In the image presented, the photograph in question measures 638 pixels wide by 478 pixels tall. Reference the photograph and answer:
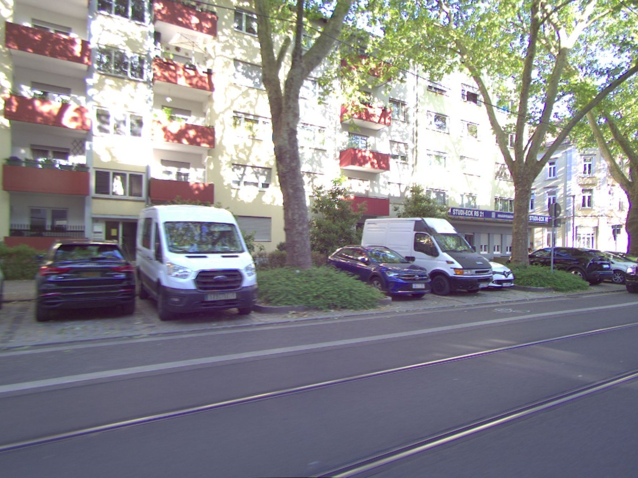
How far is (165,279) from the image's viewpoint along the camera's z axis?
7417mm

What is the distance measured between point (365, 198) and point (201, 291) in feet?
60.2

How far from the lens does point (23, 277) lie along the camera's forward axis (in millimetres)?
13146

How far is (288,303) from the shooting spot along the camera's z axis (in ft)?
29.6

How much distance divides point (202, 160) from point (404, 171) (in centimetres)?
1432

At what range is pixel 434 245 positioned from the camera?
13.1m

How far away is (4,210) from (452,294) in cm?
1782

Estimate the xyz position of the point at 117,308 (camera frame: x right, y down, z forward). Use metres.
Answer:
(-4.49, 1.48, 8.55)

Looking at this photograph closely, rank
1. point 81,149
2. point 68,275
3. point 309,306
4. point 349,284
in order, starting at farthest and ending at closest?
1. point 81,149
2. point 349,284
3. point 309,306
4. point 68,275

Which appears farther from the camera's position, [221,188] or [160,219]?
[221,188]

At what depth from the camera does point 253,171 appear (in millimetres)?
22022

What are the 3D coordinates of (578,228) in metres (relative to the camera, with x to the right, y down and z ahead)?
(28.59, -1.09, 44.52)

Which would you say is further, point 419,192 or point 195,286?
point 419,192

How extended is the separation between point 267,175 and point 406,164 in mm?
11060

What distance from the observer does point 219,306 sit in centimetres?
761

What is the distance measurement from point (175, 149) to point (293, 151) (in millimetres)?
12356

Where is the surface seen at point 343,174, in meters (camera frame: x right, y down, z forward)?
(1.39, -3.50, 22.35)

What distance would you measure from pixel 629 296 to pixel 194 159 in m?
19.6

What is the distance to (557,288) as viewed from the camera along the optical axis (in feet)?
49.1

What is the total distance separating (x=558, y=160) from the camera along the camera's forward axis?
149 ft

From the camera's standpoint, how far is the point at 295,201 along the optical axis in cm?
1086

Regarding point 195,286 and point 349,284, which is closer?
point 195,286

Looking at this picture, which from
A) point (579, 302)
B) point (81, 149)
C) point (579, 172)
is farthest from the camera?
point (579, 172)
